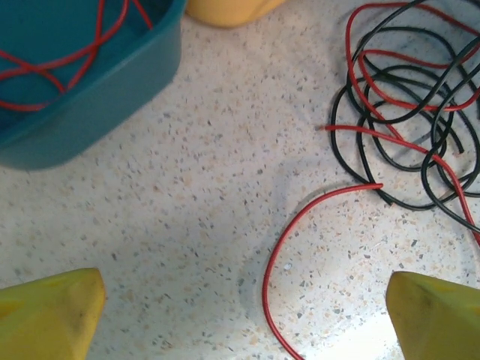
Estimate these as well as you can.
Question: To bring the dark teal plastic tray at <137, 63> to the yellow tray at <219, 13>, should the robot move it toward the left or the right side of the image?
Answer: right

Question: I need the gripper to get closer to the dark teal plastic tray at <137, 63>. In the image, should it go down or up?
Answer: up

